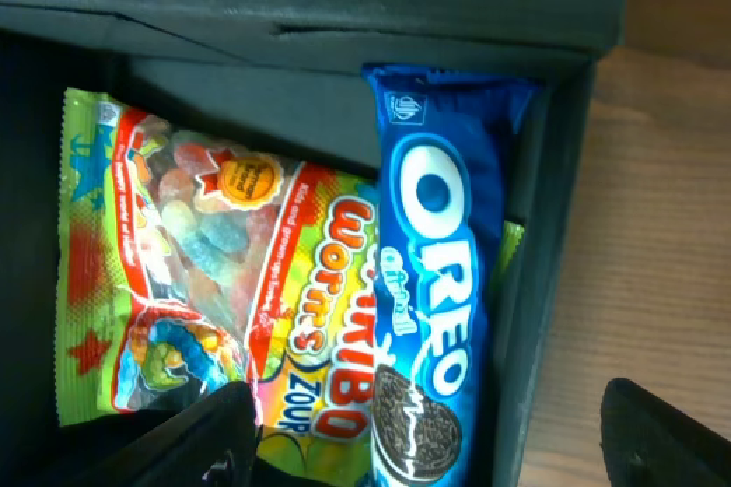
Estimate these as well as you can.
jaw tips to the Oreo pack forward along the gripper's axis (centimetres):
8
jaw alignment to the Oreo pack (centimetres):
1 to the right / 5 up
